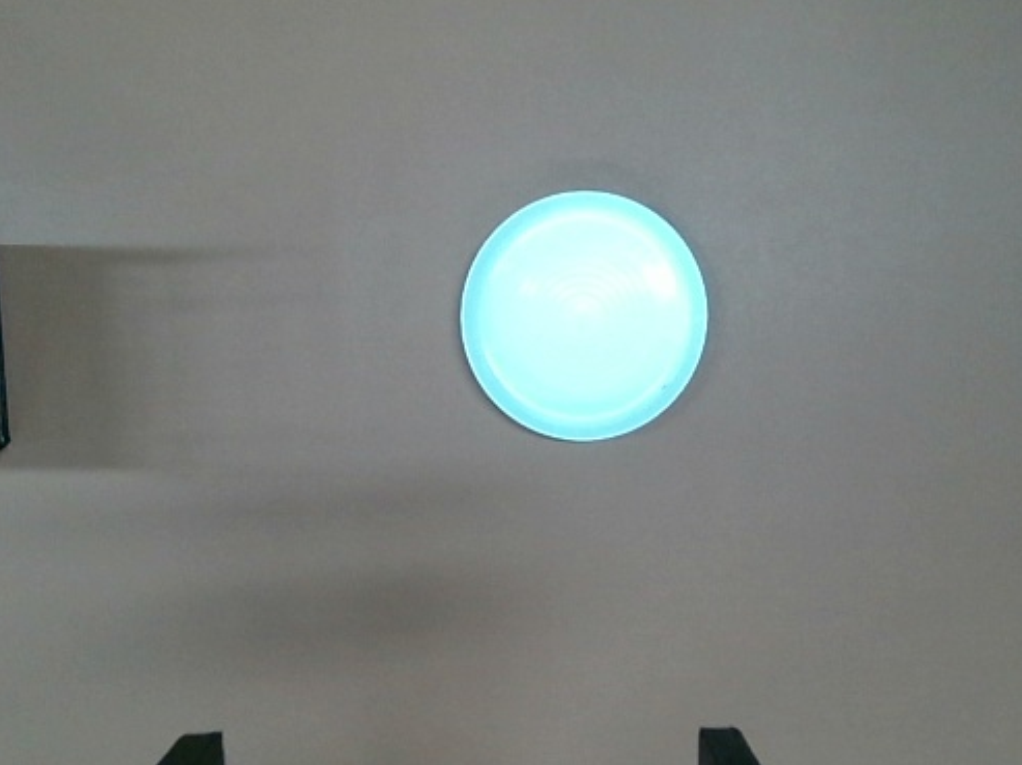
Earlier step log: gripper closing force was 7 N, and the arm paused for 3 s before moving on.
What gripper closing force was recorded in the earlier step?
The recorded gripper closing force was 7 N.
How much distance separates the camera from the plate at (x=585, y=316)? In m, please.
Around 0.616 m.
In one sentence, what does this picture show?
A top-down view shows a bright, pale blue round plate on a plain greyish surface with soft shadows to the left and two dark gripper tips at the bottom edge.
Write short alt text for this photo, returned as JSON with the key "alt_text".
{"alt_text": "A round, light blue plate on a plain grey surface, seen from above."}
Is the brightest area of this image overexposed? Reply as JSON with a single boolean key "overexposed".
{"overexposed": true}
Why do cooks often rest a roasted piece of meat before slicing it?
Resting helps the meat hold on to more of its juices when it is cut.
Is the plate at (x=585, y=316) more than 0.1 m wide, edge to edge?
Yes.
